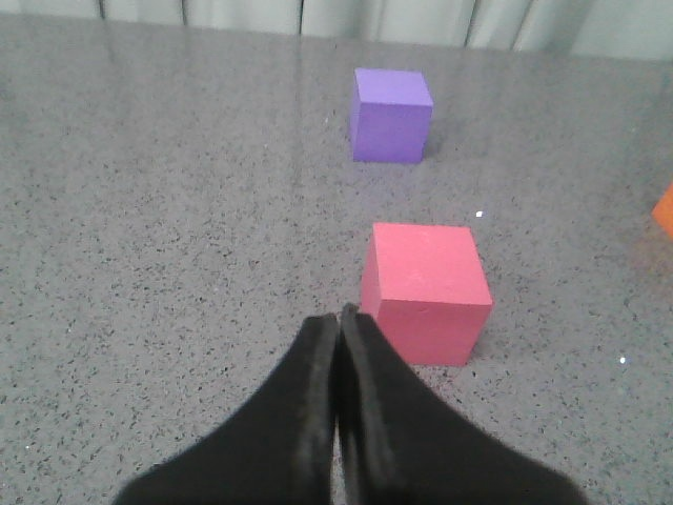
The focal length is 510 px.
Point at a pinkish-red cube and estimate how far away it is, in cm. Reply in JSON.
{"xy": [426, 294], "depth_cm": 27.1}
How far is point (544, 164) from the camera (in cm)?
47.8
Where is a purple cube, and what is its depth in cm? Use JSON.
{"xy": [391, 107], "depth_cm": 42.2}
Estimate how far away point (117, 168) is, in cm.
42.0
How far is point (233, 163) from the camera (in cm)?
43.8
